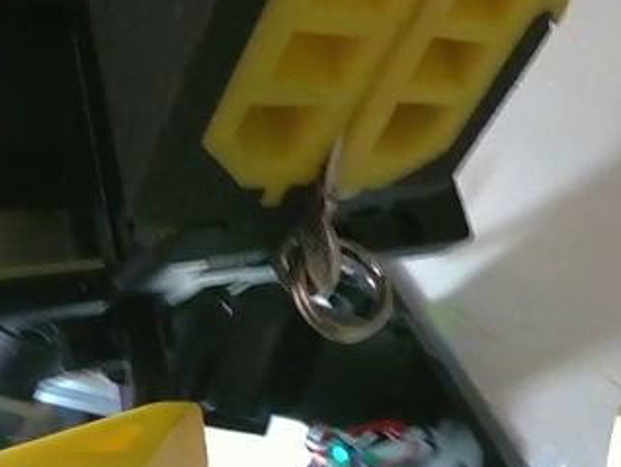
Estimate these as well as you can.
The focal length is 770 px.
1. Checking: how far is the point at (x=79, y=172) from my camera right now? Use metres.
0.120 m, roughly.
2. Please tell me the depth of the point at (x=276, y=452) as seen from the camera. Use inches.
Depth: 21.7 in.
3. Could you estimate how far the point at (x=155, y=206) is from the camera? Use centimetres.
The depth is 9.5 cm.
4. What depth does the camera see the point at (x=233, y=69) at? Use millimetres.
Somewhere near 82 mm.
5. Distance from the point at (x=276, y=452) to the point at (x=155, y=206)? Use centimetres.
Looks like 48.0 cm.
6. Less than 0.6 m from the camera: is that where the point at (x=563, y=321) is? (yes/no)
Yes.
